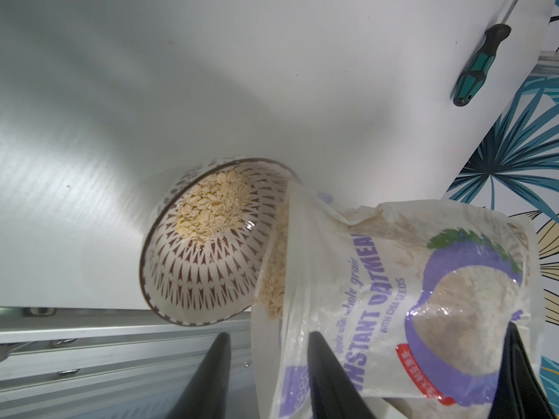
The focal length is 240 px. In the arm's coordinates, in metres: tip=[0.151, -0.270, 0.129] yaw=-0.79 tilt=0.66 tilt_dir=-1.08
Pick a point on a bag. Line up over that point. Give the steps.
Bag: pixel (412, 280)
Spot straight below the gripper: (180, 214)
Offset right in the picture ≈ 0.076 m
Offset up in the picture ≈ -0.002 m
Picture right, in the arm's axes = (cos(yaw), sin(yaw)) = (cos(-0.79), sin(-0.79)) = (0.704, -0.710)
Picture up, in the arm's axes = (-sin(yaw), cos(yaw)) = (0.710, 0.704)
Move = offset right · picture right + offset up · picture up = 0.076 · (0.704, -0.710) + (-0.002) · (0.710, 0.704) = (0.052, -0.055) m
Target = tip + move = (0.151, -0.270) + (0.052, -0.055) = (0.203, -0.325) m
Length of the move = √(0.052² + (-0.055)²) = 0.076 m
Already lined up (within 0.02 m)? 0.076 ≥ 0.02, so no
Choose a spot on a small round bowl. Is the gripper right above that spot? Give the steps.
Small round bowl: pixel (197, 280)
Spot straight below the gripper: (180, 214)
Offset right in the picture ≈ -0.004 m
Offset up in the picture ≈ -0.047 m
Picture right, in the arm's axes = (cos(yaw), sin(yaw)) = (cos(-0.79), sin(-0.79)) = (0.704, -0.710)
Picture up, in the arm's axes = (-sin(yaw), cos(yaw)) = (0.710, 0.704)
Move = offset right · picture right + offset up · picture up = -0.004 · (0.704, -0.710) + (-0.047) · (0.710, 0.704) = (-0.036, -0.030) m
Target = tip + move = (0.151, -0.270) + (-0.036, -0.030) = (0.115, -0.300) m
Length of the move = √((-0.036)² + (-0.030)²) = 0.047 m
Lined up (within 0.02 m)? 0.047 ≥ 0.02, so no
